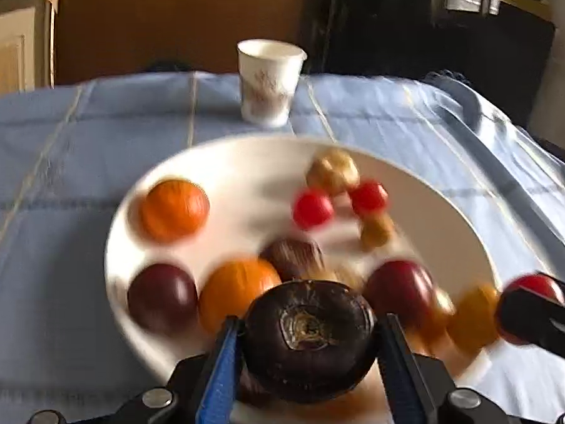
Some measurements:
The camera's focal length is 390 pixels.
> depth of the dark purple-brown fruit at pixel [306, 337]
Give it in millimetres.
110 millimetres
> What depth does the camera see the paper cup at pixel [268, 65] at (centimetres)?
36.6 centimetres
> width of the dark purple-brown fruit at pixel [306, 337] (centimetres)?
3.8 centimetres
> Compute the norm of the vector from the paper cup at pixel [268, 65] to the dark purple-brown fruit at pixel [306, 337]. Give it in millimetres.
328 millimetres
